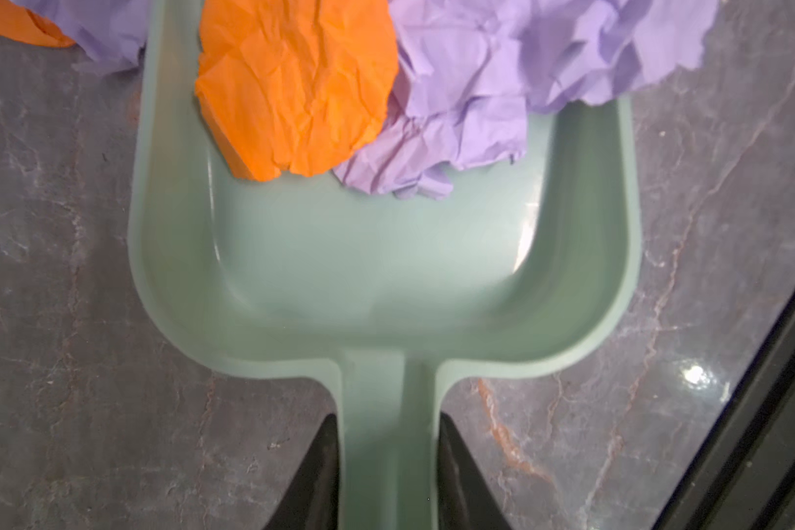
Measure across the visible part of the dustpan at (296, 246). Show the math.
Physical size ≈ 12.6 cm
Opposite edges: (132, 188), (588, 352)
Apparent size = √((588 - 132)² + (352 - 188)²) = 485 px
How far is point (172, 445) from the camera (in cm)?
15.2
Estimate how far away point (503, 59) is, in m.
0.091
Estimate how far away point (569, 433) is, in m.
0.151
